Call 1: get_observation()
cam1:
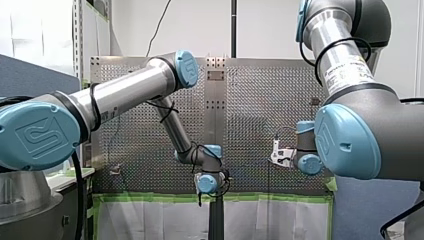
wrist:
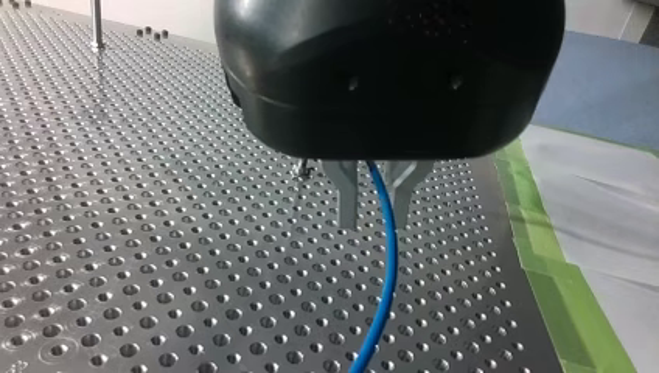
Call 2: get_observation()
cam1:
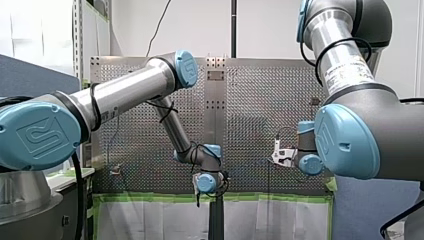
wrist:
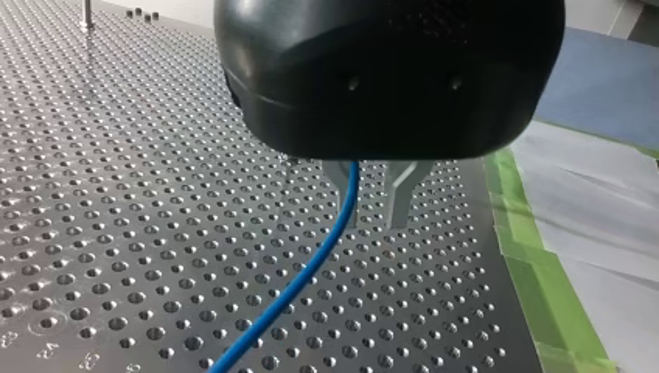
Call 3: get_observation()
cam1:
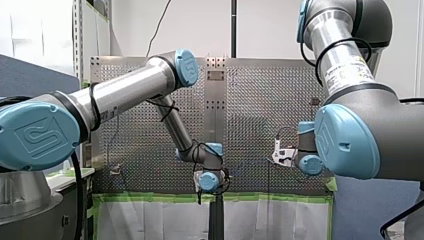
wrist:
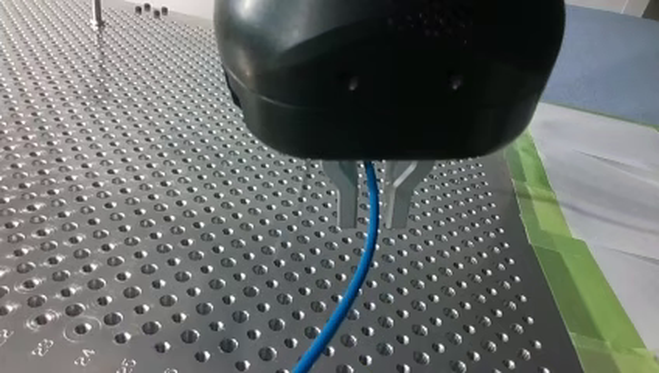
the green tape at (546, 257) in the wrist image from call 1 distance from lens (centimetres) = 39.0
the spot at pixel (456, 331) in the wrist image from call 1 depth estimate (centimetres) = 29.3
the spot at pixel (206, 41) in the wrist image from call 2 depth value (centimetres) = 72.3
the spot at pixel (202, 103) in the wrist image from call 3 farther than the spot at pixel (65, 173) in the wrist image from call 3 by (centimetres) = 15.1
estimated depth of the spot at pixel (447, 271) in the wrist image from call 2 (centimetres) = 34.6
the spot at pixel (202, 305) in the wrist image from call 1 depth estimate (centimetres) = 27.1
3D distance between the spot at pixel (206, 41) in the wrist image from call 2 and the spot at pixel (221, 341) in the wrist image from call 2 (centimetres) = 59.0
